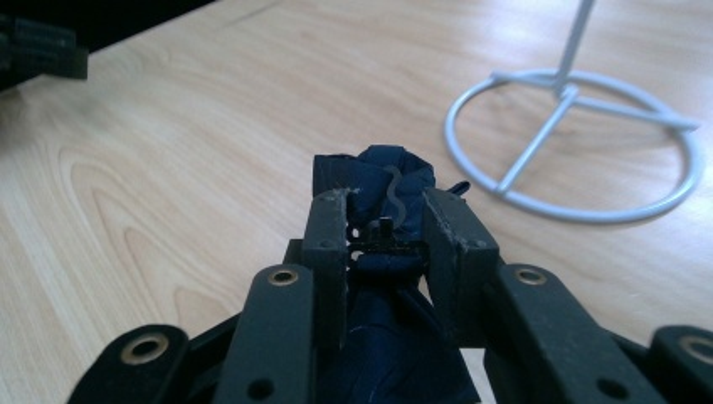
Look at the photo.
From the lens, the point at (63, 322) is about 171 mm away.
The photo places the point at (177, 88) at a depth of 307 mm.
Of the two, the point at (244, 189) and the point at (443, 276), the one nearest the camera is the point at (443, 276).
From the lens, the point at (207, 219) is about 205 mm away.
